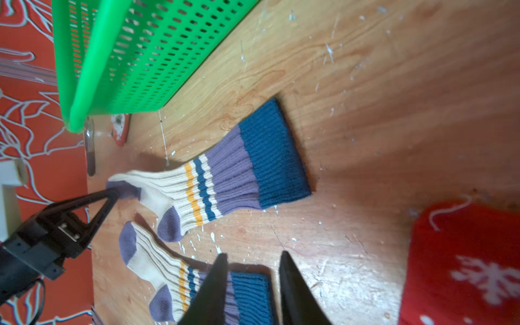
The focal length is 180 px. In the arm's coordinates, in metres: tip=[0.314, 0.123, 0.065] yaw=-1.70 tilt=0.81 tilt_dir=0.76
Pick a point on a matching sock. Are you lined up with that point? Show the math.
Matching sock: at (176, 280)
Spot straight below the gripper: (299, 233)
Error right in the picture: about -0.173 m
Error up in the picture: about -0.098 m
Picture right, in the arm's axes = (cos(yaw), sin(yaw)) = (cos(-1.70), sin(-1.70)) = (-0.129, -0.992)
Picture up, in the arm's axes = (-sin(yaw), cos(yaw)) = (0.992, -0.129)
Move = error right * picture right + error up * picture up = -0.173 * (-0.129, -0.992) + (-0.098) * (0.992, -0.129) = (-0.075, 0.184) m
Target = tip + move = (0.314, 0.123) + (-0.075, 0.184) = (0.239, 0.307) m
Length of the move = sqrt((-0.075)^2 + 0.184^2) = 0.199 m
Lined up (within 0.02 m)? 0.199 >= 0.02, so no
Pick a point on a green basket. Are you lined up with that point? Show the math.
Green basket: at (130, 48)
Spot straight below the gripper: (299, 233)
Error right in the picture: about -0.099 m
Error up in the picture: about 0.128 m
Picture right, in the arm's axes = (cos(yaw), sin(yaw)) = (cos(-1.70), sin(-1.70)) = (-0.129, -0.992)
Picture up, in the arm's axes = (-sin(yaw), cos(yaw)) = (0.992, -0.129)
Move = error right * picture right + error up * picture up = -0.099 * (-0.129, -0.992) + 0.128 * (0.992, -0.129) = (0.140, 0.082) m
Target = tip + move = (0.314, 0.123) + (0.140, 0.082) = (0.454, 0.205) m
Length of the move = sqrt(0.140^2 + 0.082^2) = 0.162 m
Lined up (within 0.02 m)? 0.162 >= 0.02, so no
